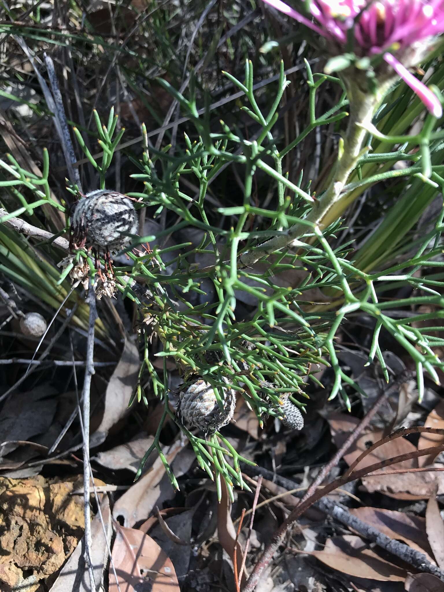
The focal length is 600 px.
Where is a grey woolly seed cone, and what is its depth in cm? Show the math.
Location: (105, 219)
Endpoints: (76, 207), (136, 232)
Size in the image = √((136 - 76)² + (232 - 207)²) = 65 px
True size ≈ 1.8 cm
Depth = focal length × true size / size in the image = 600 × 1.8 / 65 = 16.6 cm
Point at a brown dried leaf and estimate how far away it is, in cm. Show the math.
Location: (118, 392)
Endpoints: (98, 445), (135, 344)
Size in the image = √((135 - 98)² + (445 - 344)²) = 108 px
True size ≈ 4.2 cm
Depth = focal length × true size / size in the image = 600 × 4.2 / 108 = 23.3 cm
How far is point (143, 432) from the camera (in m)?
0.24
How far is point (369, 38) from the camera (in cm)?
10.9
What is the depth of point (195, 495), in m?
0.23
